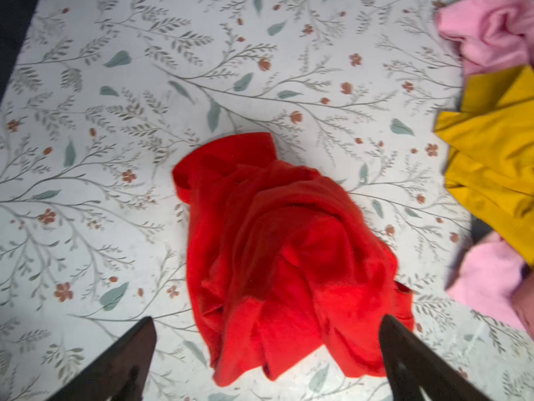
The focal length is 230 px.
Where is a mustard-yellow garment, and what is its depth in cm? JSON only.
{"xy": [516, 135], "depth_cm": 23.4}
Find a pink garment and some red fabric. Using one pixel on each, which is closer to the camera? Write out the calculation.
Pink garment: at (489, 279), depth ≈ 24.9 cm
Red fabric: at (276, 303), depth ≈ 18.3 cm
Depths: 18.3 < 24.9
Closer: red fabric
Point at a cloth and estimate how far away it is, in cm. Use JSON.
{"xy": [509, 32], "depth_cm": 27.8}
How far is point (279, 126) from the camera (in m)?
0.270
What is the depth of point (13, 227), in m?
0.237
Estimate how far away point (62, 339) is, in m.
0.226
